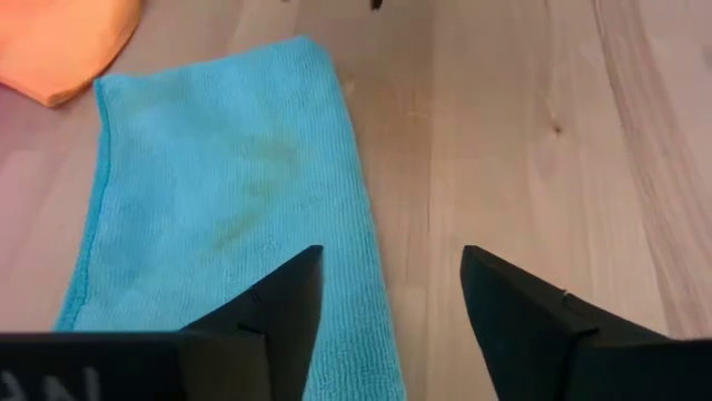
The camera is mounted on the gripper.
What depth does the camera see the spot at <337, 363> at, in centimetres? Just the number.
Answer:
15.2
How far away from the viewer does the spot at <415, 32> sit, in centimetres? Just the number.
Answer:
23.1
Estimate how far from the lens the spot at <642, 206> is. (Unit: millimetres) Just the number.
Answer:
163
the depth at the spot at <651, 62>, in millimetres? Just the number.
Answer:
195
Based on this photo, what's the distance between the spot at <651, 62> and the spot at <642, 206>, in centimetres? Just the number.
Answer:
9.0
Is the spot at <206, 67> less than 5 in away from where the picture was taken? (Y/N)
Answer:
N
